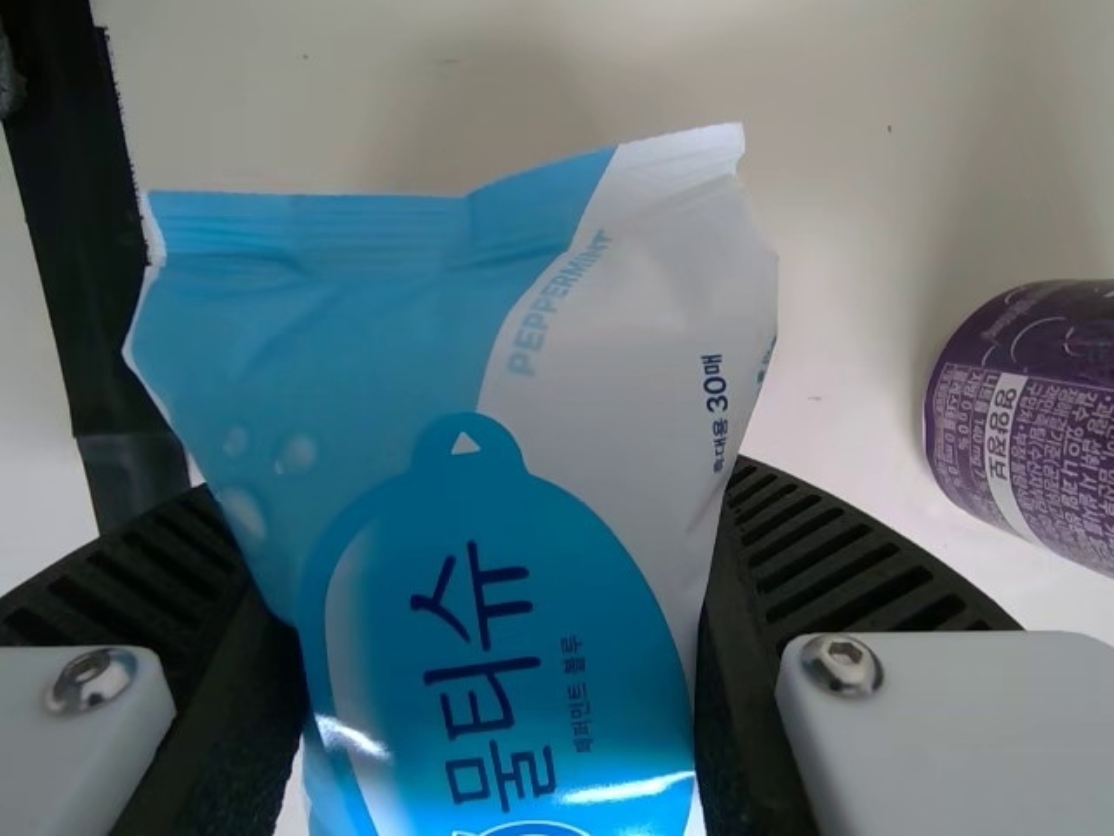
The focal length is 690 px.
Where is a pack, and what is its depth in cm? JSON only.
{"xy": [505, 577], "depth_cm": 7.4}
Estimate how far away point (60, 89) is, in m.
0.119
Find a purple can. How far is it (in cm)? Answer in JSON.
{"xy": [1026, 420], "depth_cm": 12.6}
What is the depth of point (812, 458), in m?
0.153
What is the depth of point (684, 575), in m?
0.078
